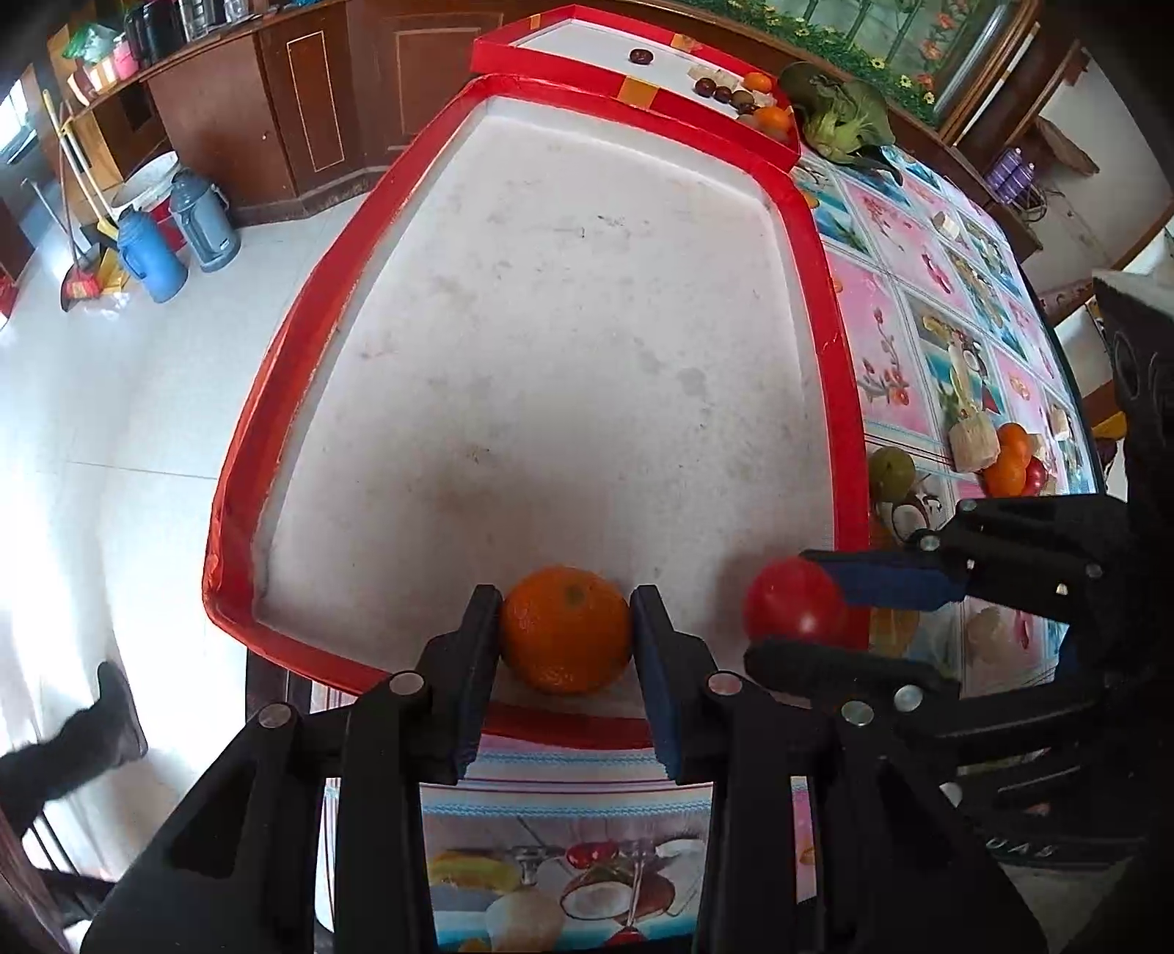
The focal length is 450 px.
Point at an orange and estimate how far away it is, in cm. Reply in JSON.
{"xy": [564, 621], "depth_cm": 10.3}
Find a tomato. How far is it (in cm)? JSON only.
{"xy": [797, 601], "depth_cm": 10.9}
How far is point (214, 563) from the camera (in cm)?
9.4
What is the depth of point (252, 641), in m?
0.095
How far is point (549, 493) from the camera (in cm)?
14.3
